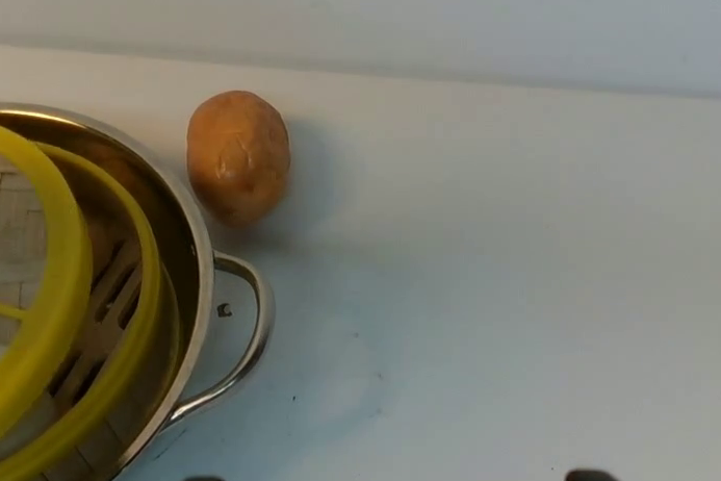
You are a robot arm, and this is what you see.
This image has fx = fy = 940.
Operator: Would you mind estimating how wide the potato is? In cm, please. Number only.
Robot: 5.9
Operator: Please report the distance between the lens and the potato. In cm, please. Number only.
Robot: 54.0
